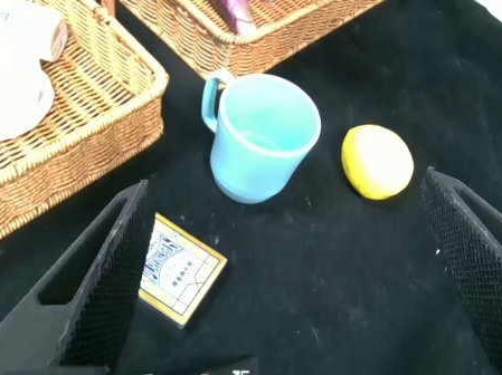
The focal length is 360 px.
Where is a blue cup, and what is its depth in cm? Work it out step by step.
Location: (259, 127)
Edge pixels: (259, 202), (262, 74)
Apparent span = √((262 - 259)² + (202 - 74)²) = 128 px
Actual span ≈ 11.1 cm
Depth = focal length · actual span / apparent span = 360 · 11.1 / 128 = 31.2 cm
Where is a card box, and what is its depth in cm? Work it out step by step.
Location: (176, 273)
Edge pixels: (148, 303), (193, 237)
Apparent span = √((193 - 148)² + (303 - 237)²) = 80 px
Actual span ≈ 6.1 cm
Depth = focal length · actual span / apparent span = 360 · 6.1 / 80 = 27.4 cm
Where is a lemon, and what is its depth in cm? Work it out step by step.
Location: (377, 162)
Edge pixels: (362, 125), (391, 196)
Apparent span = √((391 - 362)² + (196 - 125)²) = 77 px
Actual span ≈ 7.6 cm
Depth = focal length · actual span / apparent span = 360 · 7.6 / 77 = 35.5 cm
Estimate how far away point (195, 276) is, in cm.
27.9
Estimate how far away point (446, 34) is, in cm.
55.7
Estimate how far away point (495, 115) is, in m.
0.49
